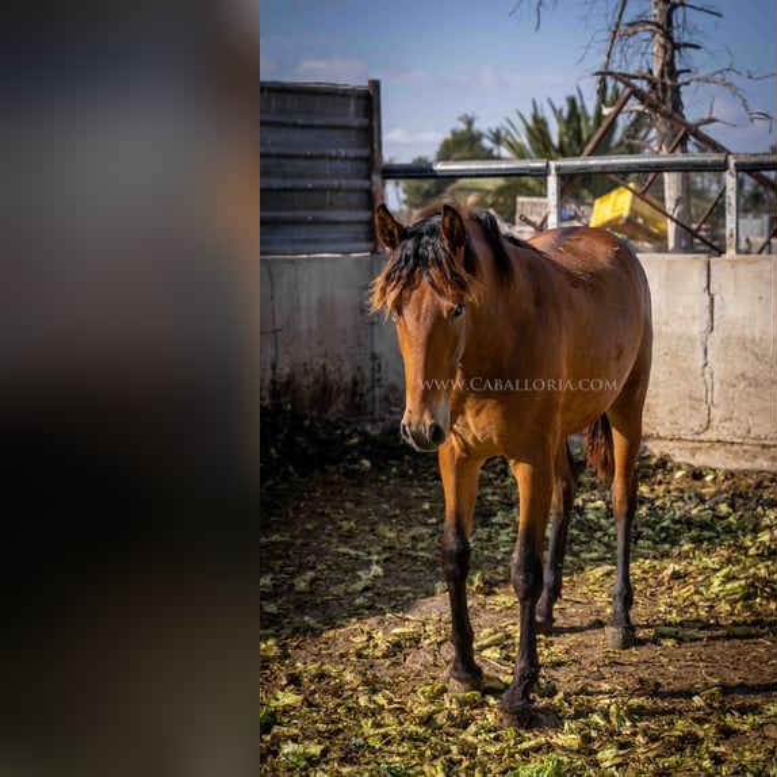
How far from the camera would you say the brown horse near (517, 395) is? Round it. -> Around 3.96 meters
